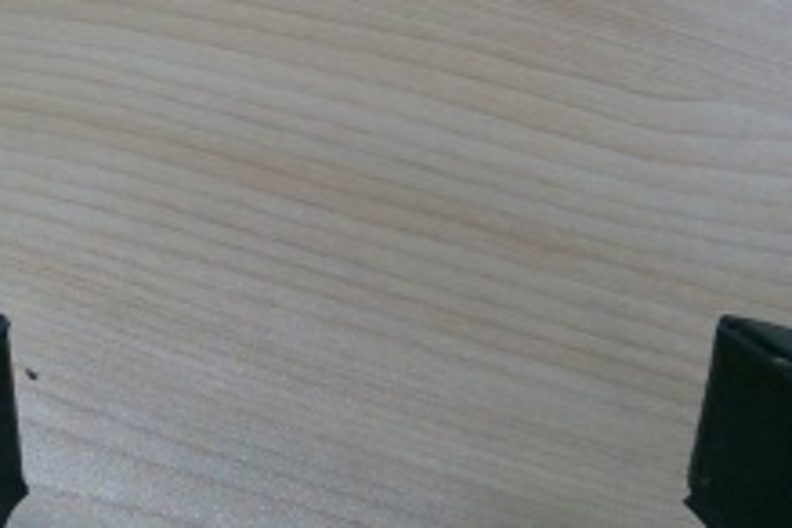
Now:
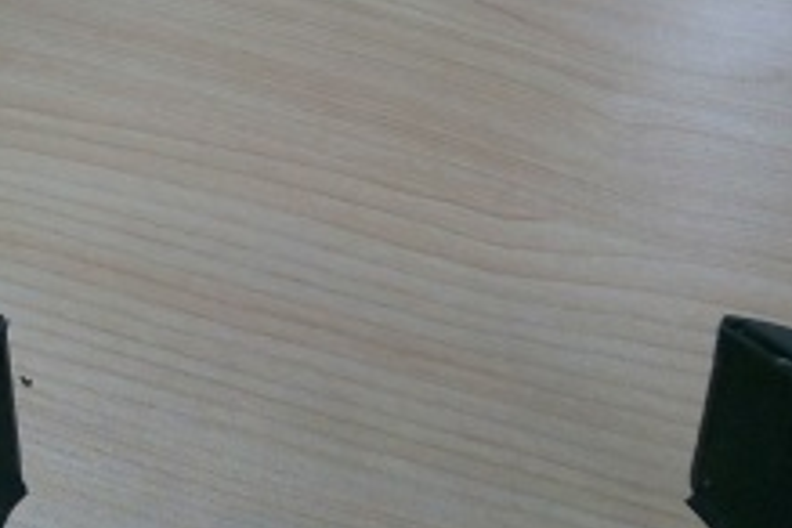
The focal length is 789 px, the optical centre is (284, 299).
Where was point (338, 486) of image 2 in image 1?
[479, 393]
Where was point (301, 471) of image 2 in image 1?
[439, 377]
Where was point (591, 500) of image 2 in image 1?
hidden
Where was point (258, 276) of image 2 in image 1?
[381, 164]
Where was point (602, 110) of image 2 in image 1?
out of view
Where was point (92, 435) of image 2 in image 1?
[210, 335]
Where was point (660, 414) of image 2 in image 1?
out of view
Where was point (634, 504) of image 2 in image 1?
out of view
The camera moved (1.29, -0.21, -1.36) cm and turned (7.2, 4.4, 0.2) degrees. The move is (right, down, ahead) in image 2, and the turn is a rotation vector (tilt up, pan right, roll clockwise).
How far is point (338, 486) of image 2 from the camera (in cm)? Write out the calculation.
Same point in image 1: (479, 393)
Lens distortion: small
Corrected for the turn = (479, 393) rotated by (-7.2, -4.4, -0.2) degrees = (420, 493)
Disparity in x = 420 - 338 = 82 px
Pixels from centre = 420 - 284 = 136 px
Depth = (focal length · move right - pixels from centre · move ahead) / disparity = (789 · 1.29 - 136 · (-1.36)) / 82 = (1017.81 - (-184.96)) / 82 = 1202.77 / 82 = 14.7 cm
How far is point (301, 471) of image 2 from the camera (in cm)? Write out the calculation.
Same point in image 1: (439, 377)
Lens distortion: small
Corrected for the turn = (439, 377) rotated by (-7.2, -4.4, -0.2) degrees = (380, 477)
Disparity in x = 380 - 301 = 79 px
Pixels from centre = 380 - 284 = 96 px
Depth = (focal length · move right - pixels from centre · move ahead) / disparity = (789 · 1.29 - 96 · (-1.36)) / 79 = (1017.81 - (-130.56)) / 79 = 1148.37 / 79 = 14.5 cm
